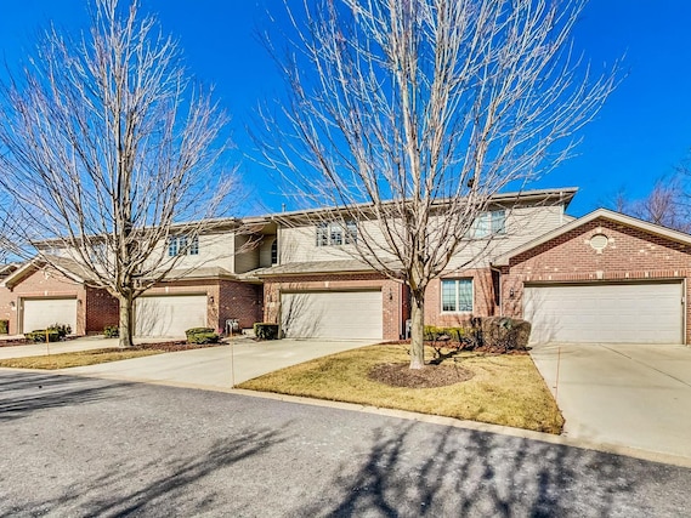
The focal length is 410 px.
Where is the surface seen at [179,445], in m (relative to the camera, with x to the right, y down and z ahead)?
(-1.89, 2.13, 4.72)

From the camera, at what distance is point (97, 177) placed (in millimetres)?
13292

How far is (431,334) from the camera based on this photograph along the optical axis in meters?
14.1

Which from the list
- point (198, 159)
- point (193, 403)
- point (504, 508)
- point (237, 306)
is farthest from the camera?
point (237, 306)

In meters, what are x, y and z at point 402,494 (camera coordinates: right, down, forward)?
(0.49, 2.01, 3.47)

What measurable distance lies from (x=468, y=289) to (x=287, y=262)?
27.2 feet

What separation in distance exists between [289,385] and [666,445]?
18.5 ft

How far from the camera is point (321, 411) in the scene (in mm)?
6078

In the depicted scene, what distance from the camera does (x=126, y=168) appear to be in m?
13.8

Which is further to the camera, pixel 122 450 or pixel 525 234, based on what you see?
pixel 525 234

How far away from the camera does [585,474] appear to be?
3.80m

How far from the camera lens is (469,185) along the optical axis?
7.60 metres

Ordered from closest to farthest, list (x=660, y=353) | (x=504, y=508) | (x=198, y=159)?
1. (x=504, y=508)
2. (x=660, y=353)
3. (x=198, y=159)

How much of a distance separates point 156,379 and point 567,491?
8048 millimetres

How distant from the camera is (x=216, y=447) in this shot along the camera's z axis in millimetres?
4655

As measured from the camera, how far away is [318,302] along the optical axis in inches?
682

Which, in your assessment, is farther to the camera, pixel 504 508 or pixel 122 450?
pixel 122 450

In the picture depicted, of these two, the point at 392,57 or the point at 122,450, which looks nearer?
the point at 122,450

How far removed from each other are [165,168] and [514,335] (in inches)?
484

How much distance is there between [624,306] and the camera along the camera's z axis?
43.1 feet

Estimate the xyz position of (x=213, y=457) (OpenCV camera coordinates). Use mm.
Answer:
(-1380, 2084, 4328)

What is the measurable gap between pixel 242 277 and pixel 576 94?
16.2 metres

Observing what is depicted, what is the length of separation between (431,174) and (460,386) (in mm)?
3833
